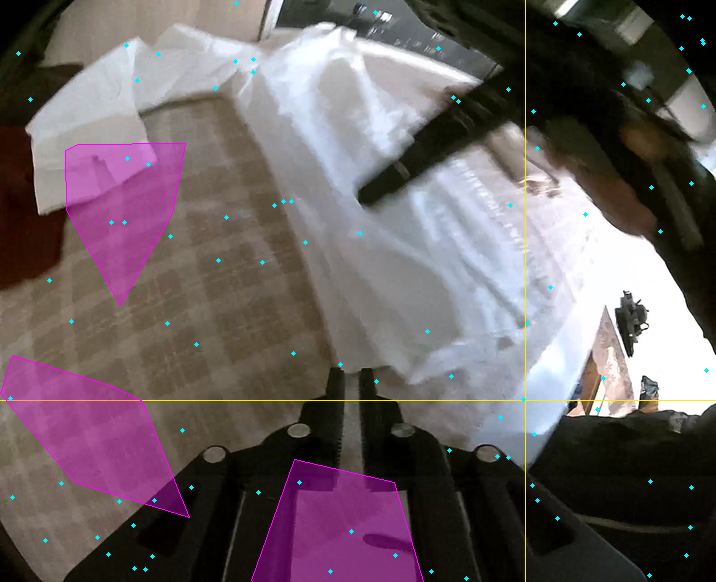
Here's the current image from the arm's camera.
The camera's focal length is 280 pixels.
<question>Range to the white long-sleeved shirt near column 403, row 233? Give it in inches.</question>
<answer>7.0</answer>
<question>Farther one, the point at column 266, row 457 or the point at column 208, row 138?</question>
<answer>point at column 208, row 138</answer>
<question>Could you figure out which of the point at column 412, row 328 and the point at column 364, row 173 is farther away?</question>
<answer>point at column 364, row 173</answer>
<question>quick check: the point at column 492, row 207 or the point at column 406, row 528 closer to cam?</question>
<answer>point at column 406, row 528</answer>
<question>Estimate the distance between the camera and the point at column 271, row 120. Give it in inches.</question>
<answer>6.8</answer>
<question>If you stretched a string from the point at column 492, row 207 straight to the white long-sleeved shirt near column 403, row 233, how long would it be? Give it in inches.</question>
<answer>6.2</answer>
